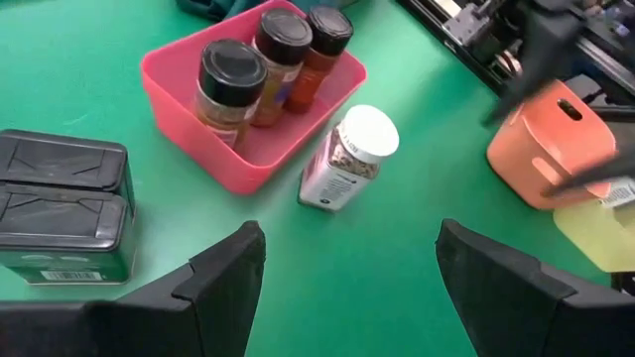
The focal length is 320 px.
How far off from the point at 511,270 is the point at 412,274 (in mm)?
271

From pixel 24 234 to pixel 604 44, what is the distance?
0.36 metres

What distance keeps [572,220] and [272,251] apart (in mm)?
423

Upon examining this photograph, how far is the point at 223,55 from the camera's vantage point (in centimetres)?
21.3

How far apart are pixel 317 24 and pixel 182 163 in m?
0.17

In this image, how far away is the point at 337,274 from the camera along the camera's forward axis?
0.960ft

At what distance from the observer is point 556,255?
1.412 feet

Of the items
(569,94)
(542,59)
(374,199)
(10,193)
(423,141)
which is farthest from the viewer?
(569,94)

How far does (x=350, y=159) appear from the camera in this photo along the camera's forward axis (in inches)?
9.21

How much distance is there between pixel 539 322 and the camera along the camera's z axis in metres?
0.06

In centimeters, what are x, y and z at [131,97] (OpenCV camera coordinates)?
(-17.2, -7.6, 29.0)

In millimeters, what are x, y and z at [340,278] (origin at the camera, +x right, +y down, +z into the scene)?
(18, 88, 292)

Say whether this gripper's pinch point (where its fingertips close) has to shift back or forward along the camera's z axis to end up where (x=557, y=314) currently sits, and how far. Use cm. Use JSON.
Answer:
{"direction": "back", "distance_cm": 5.2}

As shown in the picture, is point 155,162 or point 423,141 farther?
point 423,141

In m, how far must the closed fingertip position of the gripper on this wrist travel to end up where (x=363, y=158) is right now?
0.13

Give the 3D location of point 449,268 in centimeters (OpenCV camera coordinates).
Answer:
(3.8, 2.6, 9.5)

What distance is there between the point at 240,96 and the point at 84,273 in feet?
0.47

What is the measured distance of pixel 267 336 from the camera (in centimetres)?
24.5

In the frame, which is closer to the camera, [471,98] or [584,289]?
[584,289]

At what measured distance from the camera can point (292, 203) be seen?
307 mm

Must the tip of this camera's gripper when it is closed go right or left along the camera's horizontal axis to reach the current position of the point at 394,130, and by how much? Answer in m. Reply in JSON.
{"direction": "right", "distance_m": 0.047}

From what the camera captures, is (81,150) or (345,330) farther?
(345,330)

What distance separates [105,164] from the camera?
17.4 centimetres

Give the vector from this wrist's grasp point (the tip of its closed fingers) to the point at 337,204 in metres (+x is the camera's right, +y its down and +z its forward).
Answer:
(0.006, 0.002, 0.184)

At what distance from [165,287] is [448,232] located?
0.08 m

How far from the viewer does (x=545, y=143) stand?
0.55 m

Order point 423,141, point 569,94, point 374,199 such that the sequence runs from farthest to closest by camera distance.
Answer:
point 569,94, point 423,141, point 374,199
